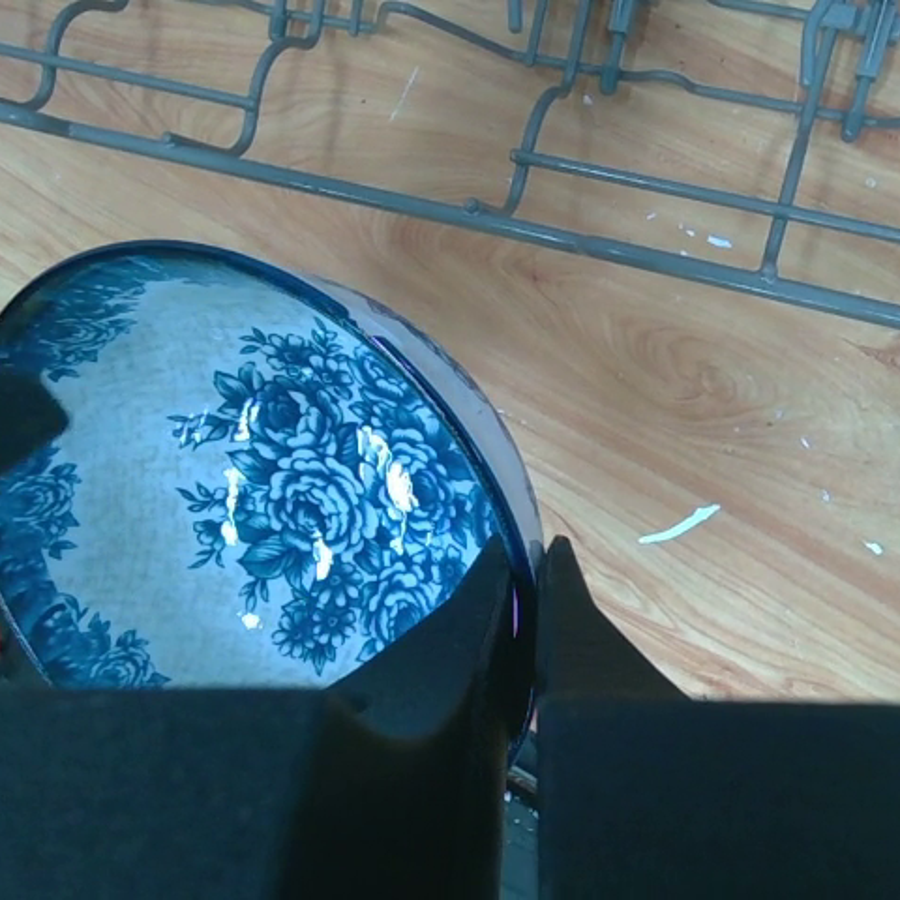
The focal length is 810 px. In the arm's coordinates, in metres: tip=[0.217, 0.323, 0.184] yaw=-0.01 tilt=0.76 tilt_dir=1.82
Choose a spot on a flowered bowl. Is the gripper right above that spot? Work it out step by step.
Flowered bowl: pixel (276, 486)
Spot straight below the gripper: (652, 437)
Error right in the picture ≈ -0.057 m
Error up in the picture ≈ 0.007 m, ignoring height (the point only appears below the landing spot because of the viewpoint)
Picture right, in the arm's axes = (cos(yaw), sin(yaw)) = (cos(-0.01), sin(-0.01)) = (1.000, -0.010)
Picture up, in the arm's axes = (-sin(yaw), cos(yaw)) = (0.010, 1.000)
Move = error right * picture right + error up * picture up = -0.057 * (1.000, -0.010) + 0.007 * (0.010, 1.000) = (-0.057, 0.008) m
Goal = tip + move = (0.217, 0.323) + (-0.057, 0.008) = (0.160, 0.331) m
Distance to move = sqrt((-0.057)^2 + 0.008^2) = 0.058 m
Lined up (within 0.02 m)? 0.058 >= 0.02, so no
